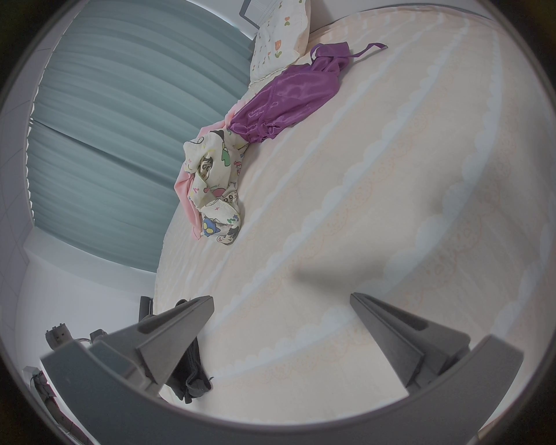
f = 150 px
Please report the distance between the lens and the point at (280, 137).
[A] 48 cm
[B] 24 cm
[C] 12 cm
[B]
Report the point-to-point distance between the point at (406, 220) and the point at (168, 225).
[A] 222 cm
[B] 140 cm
[A]
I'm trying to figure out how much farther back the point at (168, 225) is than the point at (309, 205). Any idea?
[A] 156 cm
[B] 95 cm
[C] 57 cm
[A]
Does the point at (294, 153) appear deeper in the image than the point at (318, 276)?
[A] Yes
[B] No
[A]
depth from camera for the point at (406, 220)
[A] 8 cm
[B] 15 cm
[A]
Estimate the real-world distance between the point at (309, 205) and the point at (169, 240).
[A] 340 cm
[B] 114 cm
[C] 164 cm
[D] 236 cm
[B]
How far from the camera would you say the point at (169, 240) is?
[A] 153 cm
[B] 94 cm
[B]
